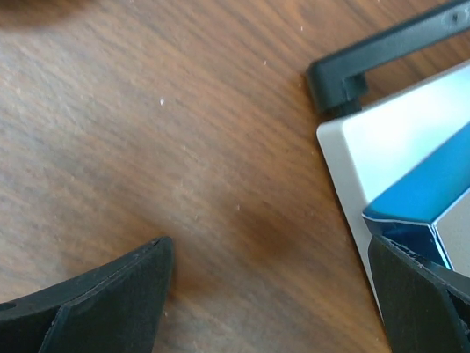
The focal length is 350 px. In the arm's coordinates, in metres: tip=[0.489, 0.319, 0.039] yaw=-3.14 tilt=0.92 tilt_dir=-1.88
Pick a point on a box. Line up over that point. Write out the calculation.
Box: pixel (468, 209)
Going straight down, the gripper lands at: (254, 237)
Error right in the picture ≈ 0.062 m
Error up in the picture ≈ 0.015 m
Picture right, in the arm's axes = (cos(yaw), sin(yaw)) = (cos(-3.14), sin(-3.14)) = (-1.000, -0.002)
Picture up, in the arm's axes = (-sin(yaw), cos(yaw)) = (0.002, -1.000)
Move = error right × picture right + error up × picture up = 0.062 × (-1.000, -0.002) + 0.015 × (0.002, -1.000) = (-0.062, -0.015) m
Target = tip + move = (0.489, 0.319) + (-0.062, -0.015) = (0.427, 0.304) m
Distance to move = √((-0.062)² + (-0.015)²) = 0.064 m
Lined up already (within 0.02 m)? 0.064 ≥ 0.02, so no
